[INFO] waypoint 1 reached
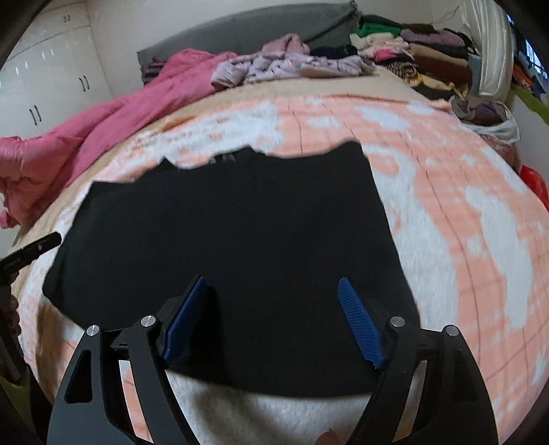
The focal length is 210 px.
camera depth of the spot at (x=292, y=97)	49.5 cm
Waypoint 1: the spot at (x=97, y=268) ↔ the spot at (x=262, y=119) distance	37.0 cm
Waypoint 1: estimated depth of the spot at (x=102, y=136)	60.9 cm
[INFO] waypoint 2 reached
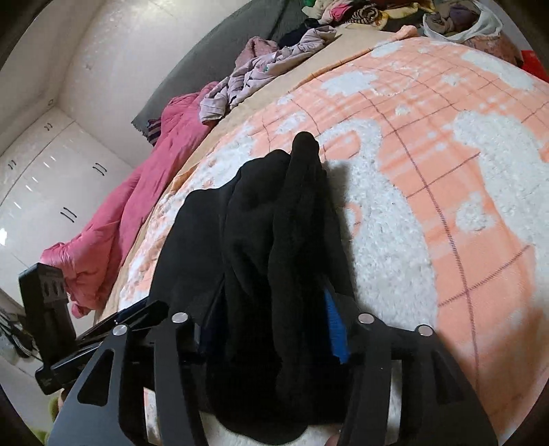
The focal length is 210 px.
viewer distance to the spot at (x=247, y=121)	50.0 cm
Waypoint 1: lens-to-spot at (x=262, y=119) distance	37.4 cm
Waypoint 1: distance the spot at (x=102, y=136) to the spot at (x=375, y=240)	100.2 cm
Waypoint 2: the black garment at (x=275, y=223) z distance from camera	12.2 cm
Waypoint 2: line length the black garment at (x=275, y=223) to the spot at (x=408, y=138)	14.4 cm
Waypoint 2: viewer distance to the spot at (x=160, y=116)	172.9 cm
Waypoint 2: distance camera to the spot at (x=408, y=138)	14.7 cm
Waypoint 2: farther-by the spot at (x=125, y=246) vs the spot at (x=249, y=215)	67.4 cm
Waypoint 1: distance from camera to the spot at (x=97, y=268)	16.0 cm
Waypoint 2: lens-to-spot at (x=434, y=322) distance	7.4 cm
